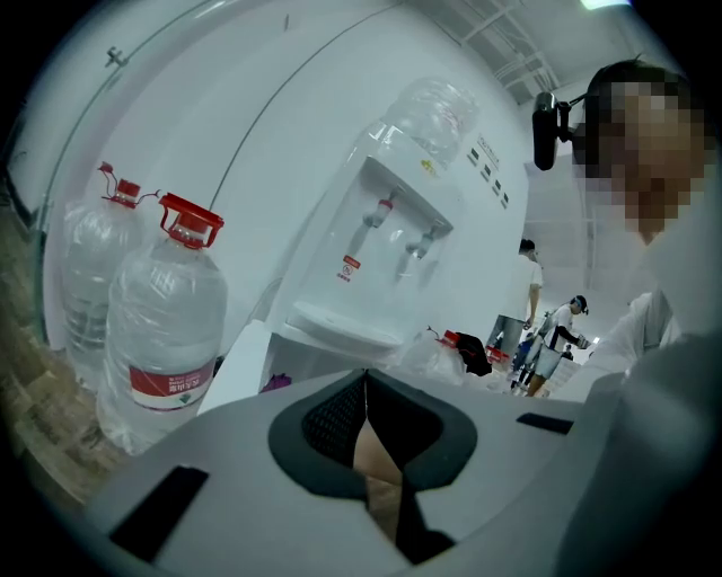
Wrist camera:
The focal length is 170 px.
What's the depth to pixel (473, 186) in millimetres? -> approx. 724 millimeters
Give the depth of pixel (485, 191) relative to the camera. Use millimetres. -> approx. 769 millimeters
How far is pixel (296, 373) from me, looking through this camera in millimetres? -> approx. 361 millimeters
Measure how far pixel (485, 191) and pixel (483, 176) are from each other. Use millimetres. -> approx. 88 millimeters
